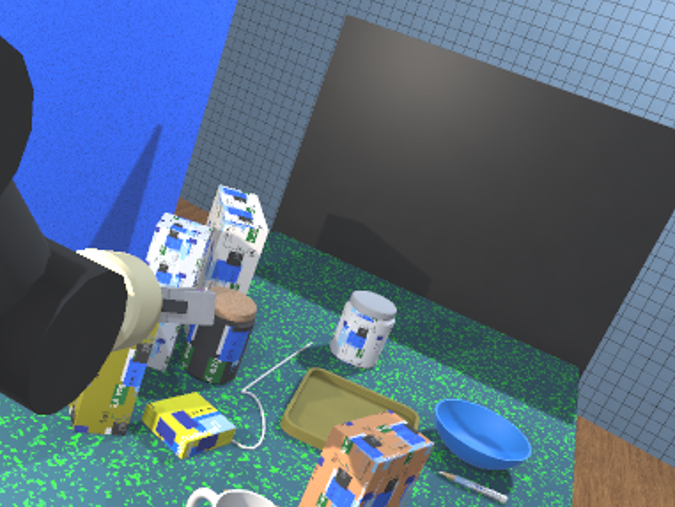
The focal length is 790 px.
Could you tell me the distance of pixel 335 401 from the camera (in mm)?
1187

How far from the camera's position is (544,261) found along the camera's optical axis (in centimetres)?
168.2

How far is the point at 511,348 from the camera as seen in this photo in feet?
5.485

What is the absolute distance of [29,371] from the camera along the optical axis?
0.386m

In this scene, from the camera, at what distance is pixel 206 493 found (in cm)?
75.8

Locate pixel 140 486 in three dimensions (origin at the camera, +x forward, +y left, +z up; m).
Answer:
(0.849, 0.218, -0.260)

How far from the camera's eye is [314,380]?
122.4 cm

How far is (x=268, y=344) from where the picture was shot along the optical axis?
50.56 inches

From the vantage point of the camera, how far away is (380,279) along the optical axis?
1.780 metres
